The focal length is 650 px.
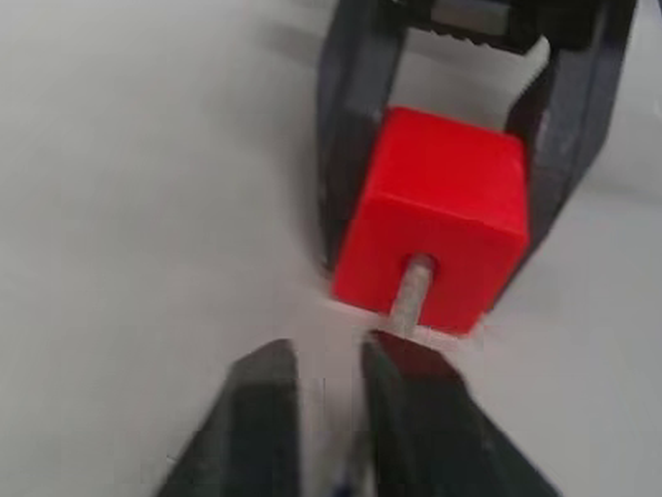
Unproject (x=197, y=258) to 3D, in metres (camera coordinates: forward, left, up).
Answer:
(0.129, 0.027, -0.002)

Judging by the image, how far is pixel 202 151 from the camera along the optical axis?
0.489 feet

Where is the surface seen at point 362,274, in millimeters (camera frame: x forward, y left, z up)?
(124, -6, -5)

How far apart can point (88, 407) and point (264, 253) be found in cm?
4.7

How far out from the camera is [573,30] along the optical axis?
0.134 metres

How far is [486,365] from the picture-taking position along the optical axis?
5.02 inches

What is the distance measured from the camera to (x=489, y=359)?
12.9 cm

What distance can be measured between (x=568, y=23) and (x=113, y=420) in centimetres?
11.4

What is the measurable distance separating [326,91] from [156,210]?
0.043 metres

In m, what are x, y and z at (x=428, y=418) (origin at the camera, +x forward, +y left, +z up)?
(0.070, -0.010, -0.018)

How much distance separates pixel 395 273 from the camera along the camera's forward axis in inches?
4.83

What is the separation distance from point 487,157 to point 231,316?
0.055 metres

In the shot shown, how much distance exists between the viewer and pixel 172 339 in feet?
0.382

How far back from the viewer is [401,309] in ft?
0.396

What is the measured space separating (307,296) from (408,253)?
0.075ft

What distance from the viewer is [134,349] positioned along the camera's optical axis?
0.374ft

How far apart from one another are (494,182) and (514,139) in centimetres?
1.5

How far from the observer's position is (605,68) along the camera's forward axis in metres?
0.130
